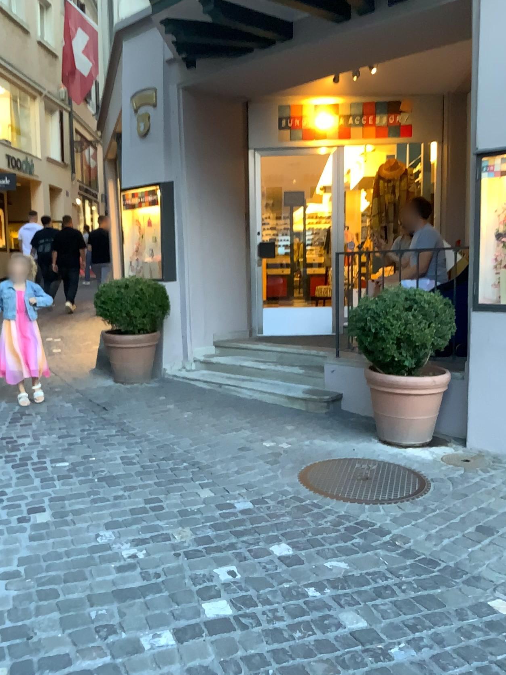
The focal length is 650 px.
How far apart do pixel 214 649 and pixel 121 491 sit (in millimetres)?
1458

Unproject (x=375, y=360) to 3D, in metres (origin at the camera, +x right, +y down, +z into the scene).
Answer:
(0.82, 0.16, 4.33)

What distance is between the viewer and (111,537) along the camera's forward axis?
9.41ft

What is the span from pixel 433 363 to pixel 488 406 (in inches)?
21.8

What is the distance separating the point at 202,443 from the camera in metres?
4.29

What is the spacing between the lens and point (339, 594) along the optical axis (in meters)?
2.44

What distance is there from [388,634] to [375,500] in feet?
3.95

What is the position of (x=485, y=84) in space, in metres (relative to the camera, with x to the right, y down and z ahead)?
(1.43, -1.56, 4.03)

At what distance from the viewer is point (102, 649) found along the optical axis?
6.79 feet

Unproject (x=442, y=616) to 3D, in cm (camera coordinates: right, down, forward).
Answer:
(67, 99, 232)

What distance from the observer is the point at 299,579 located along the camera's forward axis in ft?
8.33

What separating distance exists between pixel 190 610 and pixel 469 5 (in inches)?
156

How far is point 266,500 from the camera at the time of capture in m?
3.33

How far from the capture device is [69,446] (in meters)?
4.15

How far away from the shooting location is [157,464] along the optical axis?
386cm

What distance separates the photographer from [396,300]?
415 cm

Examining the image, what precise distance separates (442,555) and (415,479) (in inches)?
35.6

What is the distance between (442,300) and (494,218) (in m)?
0.61
